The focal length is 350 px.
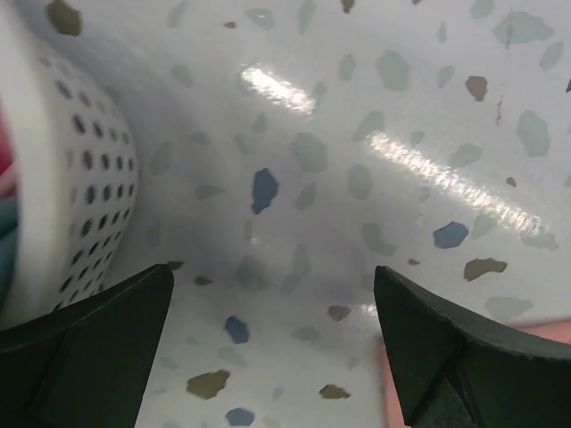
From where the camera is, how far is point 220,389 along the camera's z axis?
0.18 meters

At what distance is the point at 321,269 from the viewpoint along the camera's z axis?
0.17 meters

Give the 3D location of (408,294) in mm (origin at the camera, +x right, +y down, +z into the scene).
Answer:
(37, 24, 109)

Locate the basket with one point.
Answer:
(81, 178)

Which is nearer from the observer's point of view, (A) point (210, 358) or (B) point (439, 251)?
(B) point (439, 251)

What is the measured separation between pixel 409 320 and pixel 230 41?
136mm

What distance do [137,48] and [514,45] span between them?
0.542ft

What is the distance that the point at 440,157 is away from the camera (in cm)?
15.4

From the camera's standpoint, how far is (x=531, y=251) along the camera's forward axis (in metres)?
0.16

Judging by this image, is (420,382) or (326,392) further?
(326,392)

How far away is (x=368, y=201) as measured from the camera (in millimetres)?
161

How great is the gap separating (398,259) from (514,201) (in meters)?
0.06

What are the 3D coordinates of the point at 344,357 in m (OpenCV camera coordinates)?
(0.027, 0.071, 0.174)

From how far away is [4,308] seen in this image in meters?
0.10

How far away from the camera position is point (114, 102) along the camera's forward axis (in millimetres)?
162

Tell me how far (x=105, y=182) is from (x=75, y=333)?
0.06 meters

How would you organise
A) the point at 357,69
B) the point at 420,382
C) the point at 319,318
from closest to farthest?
the point at 420,382
the point at 357,69
the point at 319,318

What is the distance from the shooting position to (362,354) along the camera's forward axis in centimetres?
17.3
